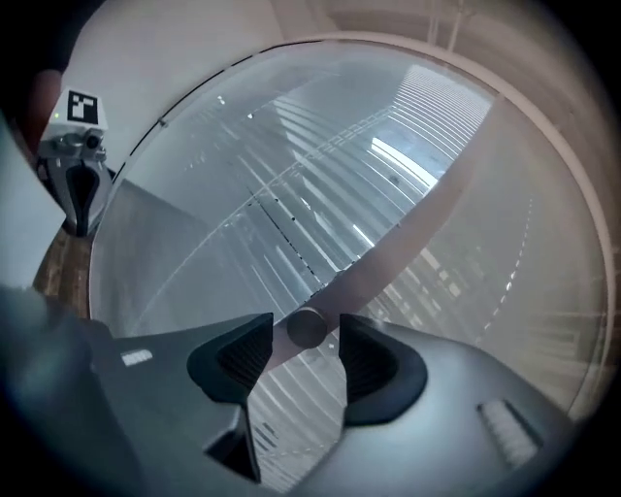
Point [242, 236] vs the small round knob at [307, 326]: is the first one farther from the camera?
Yes.
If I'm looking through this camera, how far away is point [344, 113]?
20.8 centimeters.
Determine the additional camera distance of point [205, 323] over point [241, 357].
9.3 centimeters.
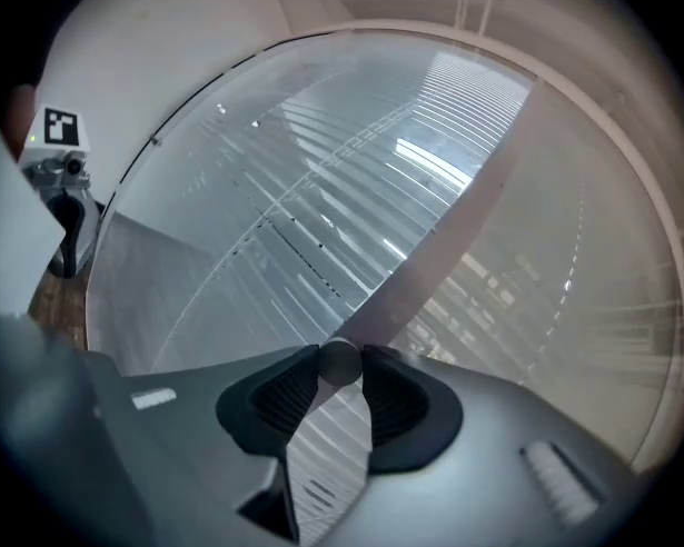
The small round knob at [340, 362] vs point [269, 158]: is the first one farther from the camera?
No.
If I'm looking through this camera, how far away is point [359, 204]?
15.6 centimeters.
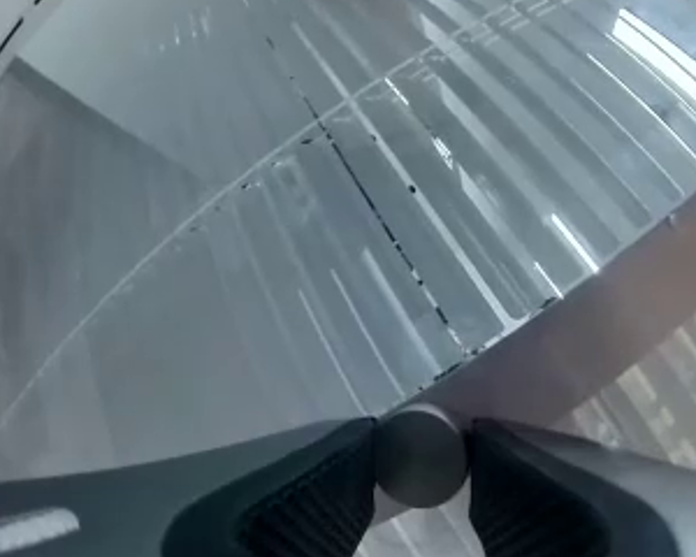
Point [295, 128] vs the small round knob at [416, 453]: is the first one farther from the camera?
Yes.
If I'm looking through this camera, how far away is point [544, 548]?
6.3 centimeters.
